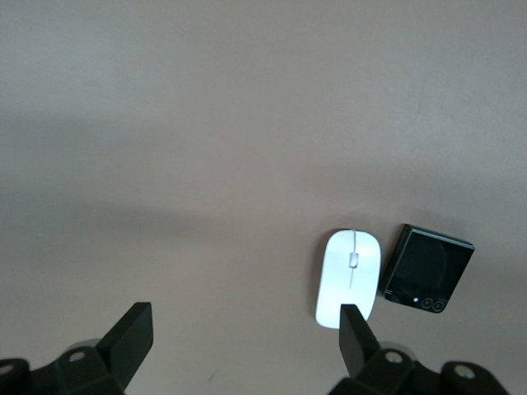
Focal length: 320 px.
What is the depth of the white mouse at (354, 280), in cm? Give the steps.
Actual size ≈ 5.5 cm
Edge pixels: (321, 276), (377, 284)
Size in the image = √((377 − 321)² + (284 − 276)²) = 57 px
Depth = focal length × actual size ÷ size in the image = 320 × 5.5 ÷ 57 = 30.9 cm
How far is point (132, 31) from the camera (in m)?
0.280
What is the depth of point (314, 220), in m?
0.324
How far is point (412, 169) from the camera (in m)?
0.315
